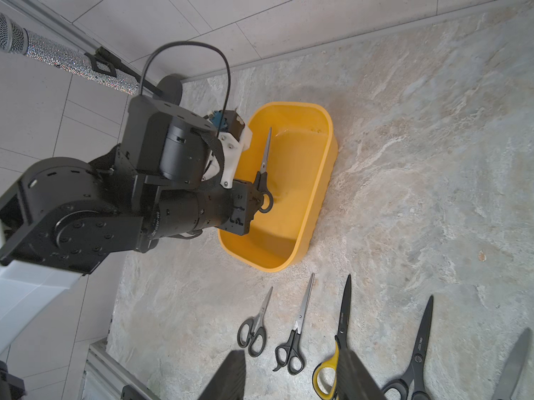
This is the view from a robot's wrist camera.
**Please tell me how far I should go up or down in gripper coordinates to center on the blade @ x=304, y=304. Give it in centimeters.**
19.9 cm down

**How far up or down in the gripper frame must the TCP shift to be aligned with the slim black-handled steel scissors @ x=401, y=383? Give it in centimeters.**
22.4 cm down

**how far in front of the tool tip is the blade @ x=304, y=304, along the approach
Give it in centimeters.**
23.6 cm

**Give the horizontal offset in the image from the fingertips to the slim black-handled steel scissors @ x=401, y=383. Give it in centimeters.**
14.4 cm right

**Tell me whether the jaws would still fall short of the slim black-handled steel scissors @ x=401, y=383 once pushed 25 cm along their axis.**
No

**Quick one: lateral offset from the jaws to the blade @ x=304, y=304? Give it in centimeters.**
2.1 cm right

